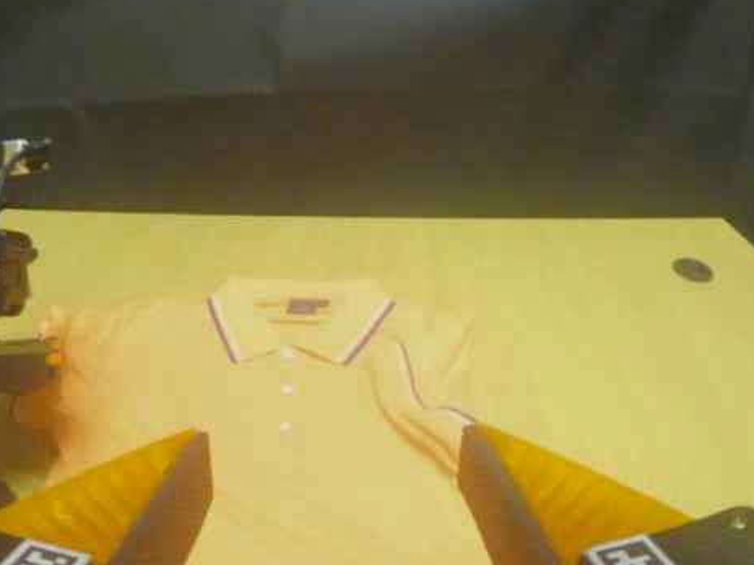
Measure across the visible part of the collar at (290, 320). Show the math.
Actual size ≈ 15.0 cm
Edges: (213, 320), (380, 322)
Size in pixels = √((380 − 213)² + (322 − 320)²) = 167 px
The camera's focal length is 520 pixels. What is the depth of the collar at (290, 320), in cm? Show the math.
Distance = focal length × actual size ÷ size in pixels = 520 × 15.0 ÷ 167 = 46.7 cm
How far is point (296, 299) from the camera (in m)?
0.475
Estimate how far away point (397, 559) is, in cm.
24.6
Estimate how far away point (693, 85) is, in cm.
55.5
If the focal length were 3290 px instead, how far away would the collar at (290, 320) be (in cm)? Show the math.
Distance = focal length × actual size ÷ size in pixels = 3290 × 15.0 ÷ 167 = 295.5 cm
